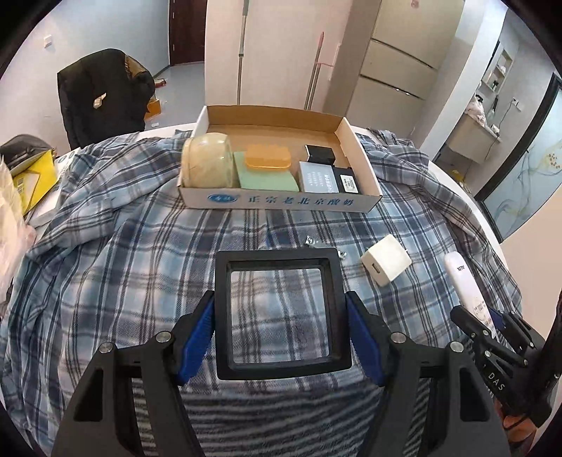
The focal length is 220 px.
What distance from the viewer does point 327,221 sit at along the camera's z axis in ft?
0.847

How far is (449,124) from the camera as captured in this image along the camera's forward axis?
1.134 meters

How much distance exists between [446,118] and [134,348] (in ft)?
6.306

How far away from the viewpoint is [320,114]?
1.047 feet

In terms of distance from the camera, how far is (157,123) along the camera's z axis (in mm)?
1540

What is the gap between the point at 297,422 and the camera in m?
0.115

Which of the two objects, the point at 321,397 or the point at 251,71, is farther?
the point at 251,71

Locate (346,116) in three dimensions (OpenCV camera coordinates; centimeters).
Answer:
(40.2, -73.8, 112.5)

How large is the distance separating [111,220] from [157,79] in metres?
3.399

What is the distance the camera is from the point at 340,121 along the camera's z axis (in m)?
0.330

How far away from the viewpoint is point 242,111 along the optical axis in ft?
0.999

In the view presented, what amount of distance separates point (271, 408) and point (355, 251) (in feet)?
0.612

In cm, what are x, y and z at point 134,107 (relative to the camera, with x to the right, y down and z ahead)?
(-88.2, -78.0, 89.4)

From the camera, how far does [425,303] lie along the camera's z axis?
8.50 inches

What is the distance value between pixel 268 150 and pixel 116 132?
1.305 m

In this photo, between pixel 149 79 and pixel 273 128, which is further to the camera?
pixel 149 79

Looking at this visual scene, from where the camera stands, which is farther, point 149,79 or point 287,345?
point 149,79

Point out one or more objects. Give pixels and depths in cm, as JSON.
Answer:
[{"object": "cardboard box", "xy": [281, 201], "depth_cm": 23.9}, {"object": "charger cube", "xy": [385, 264], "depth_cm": 21.3}]
